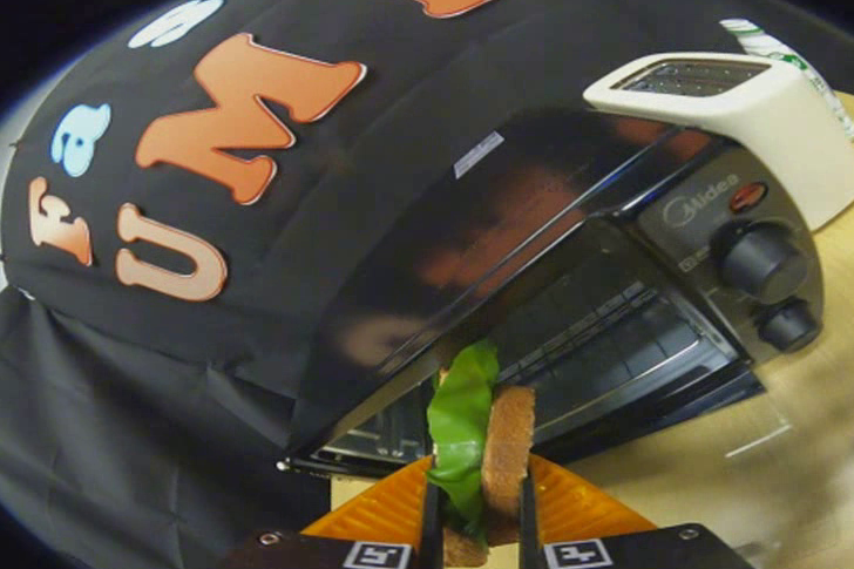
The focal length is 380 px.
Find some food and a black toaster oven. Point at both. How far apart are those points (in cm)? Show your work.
Food: pixel (482, 515), depth ≈ 11.5 cm
Black toaster oven: pixel (602, 248), depth ≈ 12.0 cm
Difference in the image plane ≈ 10.9 cm
Depth difference = 12.0 - 11.5 = 0.5 cm
Total distance = sqrt(difference in the image plane^2 + depth difference^2) = sqrt(10.9^2 + 0.5^2) = 10.9 cm
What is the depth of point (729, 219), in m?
0.10
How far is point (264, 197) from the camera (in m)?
0.57
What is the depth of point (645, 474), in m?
0.22
